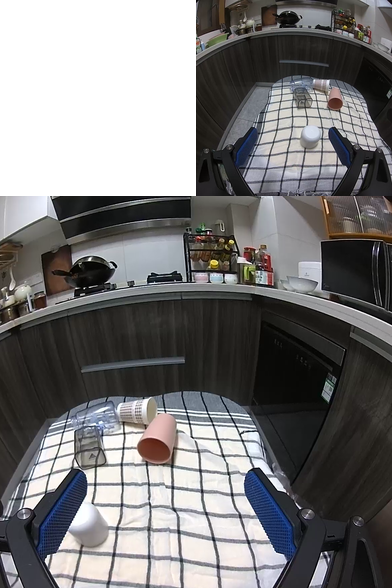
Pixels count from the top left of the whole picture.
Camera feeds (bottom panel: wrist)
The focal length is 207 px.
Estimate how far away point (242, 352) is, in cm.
102.4
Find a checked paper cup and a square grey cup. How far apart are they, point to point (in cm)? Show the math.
Checked paper cup: at (136, 411), depth ≈ 51.4 cm
Square grey cup: at (89, 447), depth ≈ 41.1 cm
Offset in the image plane ≈ 11.7 cm
Depth offset = 51.4 - 41.1 = 10.3 cm
Total distance = sqrt(offset in the image plane^2 + depth offset^2) = sqrt(11.7^2 + 10.3^2) = 15.6 cm
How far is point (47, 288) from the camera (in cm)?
123.4
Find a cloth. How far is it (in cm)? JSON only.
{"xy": [179, 534], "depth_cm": 30.0}
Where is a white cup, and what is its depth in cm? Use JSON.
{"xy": [90, 524], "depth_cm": 26.5}
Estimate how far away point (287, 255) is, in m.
0.709
